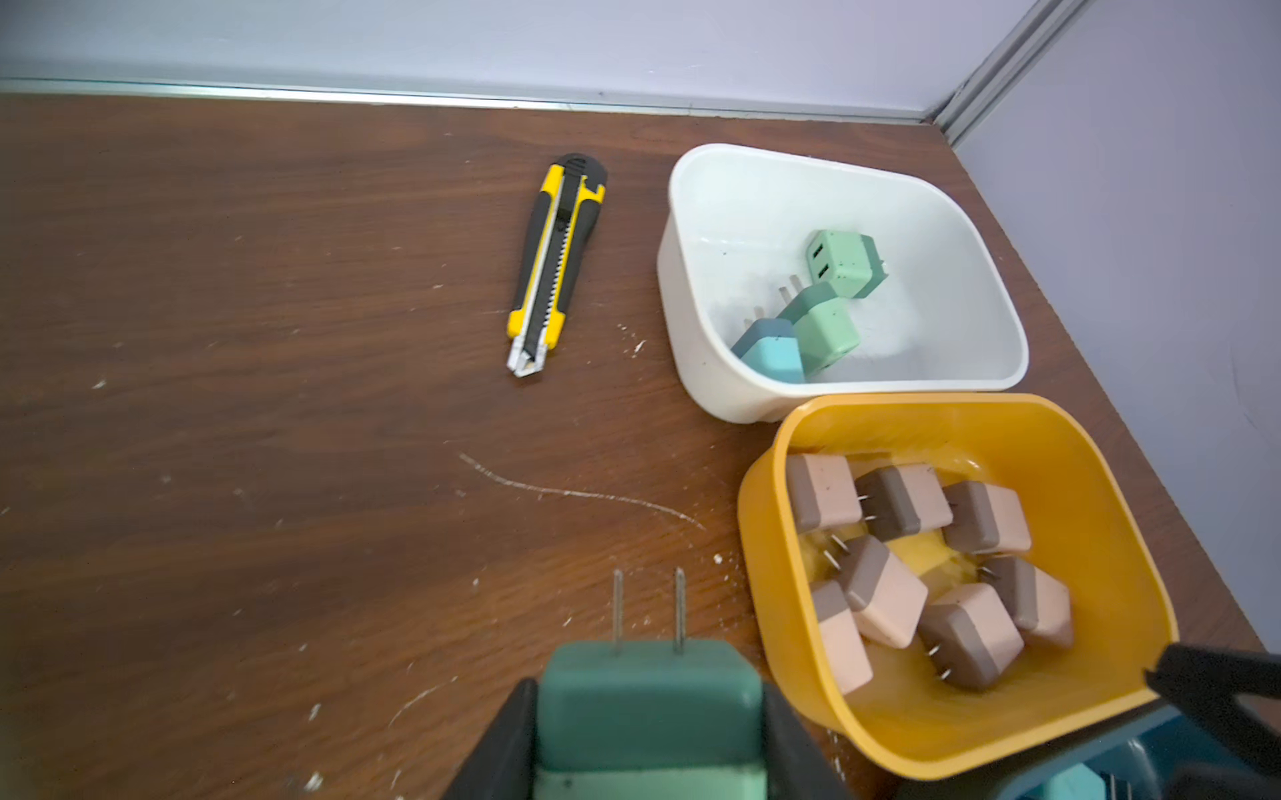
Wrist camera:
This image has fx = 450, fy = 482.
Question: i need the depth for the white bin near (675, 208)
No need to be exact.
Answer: Around 25 cm

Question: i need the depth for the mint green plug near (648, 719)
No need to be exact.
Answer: Around 7 cm

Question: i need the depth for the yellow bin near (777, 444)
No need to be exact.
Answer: Around 22 cm

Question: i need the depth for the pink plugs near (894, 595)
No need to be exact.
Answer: Around 25 cm

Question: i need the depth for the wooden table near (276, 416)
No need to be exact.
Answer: Around 22 cm

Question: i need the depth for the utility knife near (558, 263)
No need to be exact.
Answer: Around 28 cm

